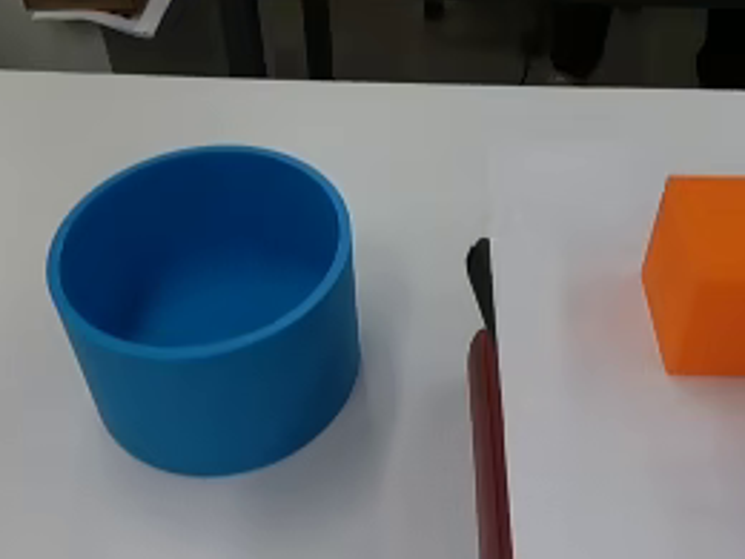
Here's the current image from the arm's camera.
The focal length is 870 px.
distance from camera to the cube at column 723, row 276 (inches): 11
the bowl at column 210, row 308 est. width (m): 0.15
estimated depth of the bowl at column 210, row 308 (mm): 571
